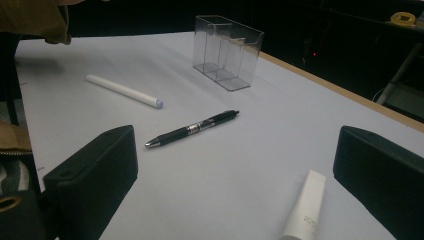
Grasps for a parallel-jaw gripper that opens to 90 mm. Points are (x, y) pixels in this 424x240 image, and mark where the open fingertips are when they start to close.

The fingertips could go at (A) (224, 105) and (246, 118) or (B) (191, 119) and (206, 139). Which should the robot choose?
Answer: B

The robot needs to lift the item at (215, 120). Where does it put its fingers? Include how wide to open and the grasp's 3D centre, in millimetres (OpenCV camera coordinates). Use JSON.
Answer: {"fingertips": [[191, 122], [205, 135]], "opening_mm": 31, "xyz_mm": [-18, 12, 289]}

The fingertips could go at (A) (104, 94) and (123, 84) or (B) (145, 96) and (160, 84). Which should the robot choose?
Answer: A

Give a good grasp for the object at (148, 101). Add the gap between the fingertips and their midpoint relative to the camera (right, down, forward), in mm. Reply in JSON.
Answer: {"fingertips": [[113, 100], [132, 85]], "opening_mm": 53, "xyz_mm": [-137, -42, 338]}

